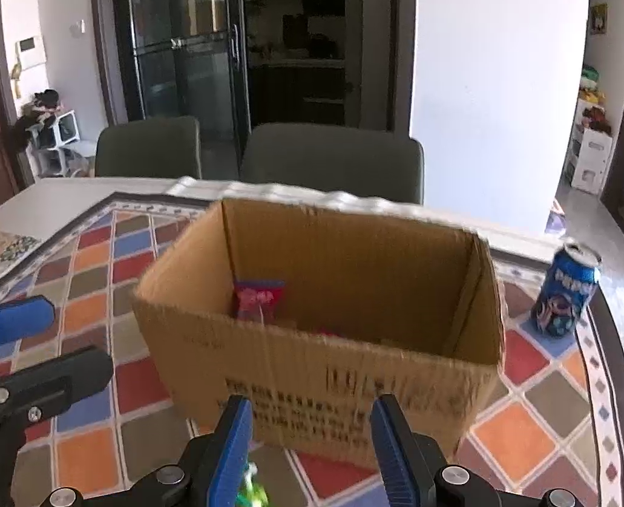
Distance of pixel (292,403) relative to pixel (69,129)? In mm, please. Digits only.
2245
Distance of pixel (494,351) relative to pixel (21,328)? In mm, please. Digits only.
240
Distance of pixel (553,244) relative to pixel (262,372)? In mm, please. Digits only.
579
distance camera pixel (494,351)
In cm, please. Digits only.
18.5
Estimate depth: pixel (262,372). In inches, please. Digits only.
8.5
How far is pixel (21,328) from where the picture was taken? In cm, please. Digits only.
12.8
